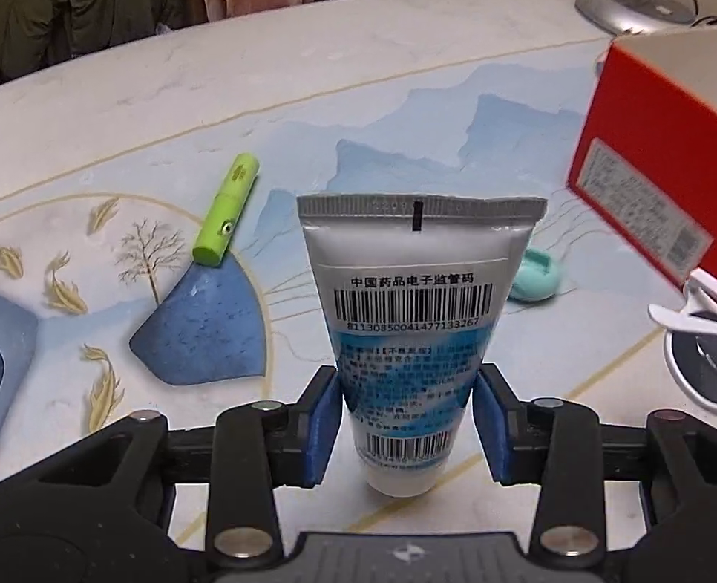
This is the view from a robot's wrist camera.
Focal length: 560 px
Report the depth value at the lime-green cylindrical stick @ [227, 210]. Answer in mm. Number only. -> 301
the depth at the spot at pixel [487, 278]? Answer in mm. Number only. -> 118
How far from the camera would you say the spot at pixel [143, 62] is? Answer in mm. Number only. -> 442
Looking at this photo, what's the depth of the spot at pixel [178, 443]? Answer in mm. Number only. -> 95
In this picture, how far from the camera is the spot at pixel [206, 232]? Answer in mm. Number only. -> 289
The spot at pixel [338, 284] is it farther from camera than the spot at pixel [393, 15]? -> No
